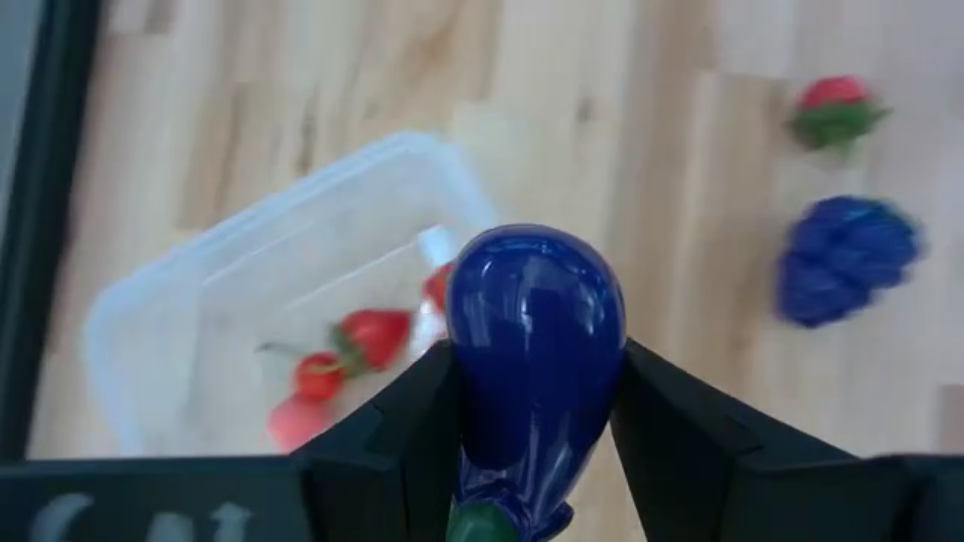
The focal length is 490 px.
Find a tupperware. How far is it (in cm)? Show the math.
Position in the image: (271, 301)
Opposite edges: (105, 418), (489, 201)
Apparent size = sqrt((489 - 105)**2 + (418 - 201)**2) = 441 px
True size ~ 26.2 cm
Distance from the camera = focal length * true size / apparent size = 490 * 26.2 / 441 = 29.1 cm
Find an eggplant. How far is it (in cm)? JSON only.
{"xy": [536, 339], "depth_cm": 8.7}
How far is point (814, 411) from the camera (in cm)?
24.8
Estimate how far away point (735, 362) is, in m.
0.253
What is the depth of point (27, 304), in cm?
28.4
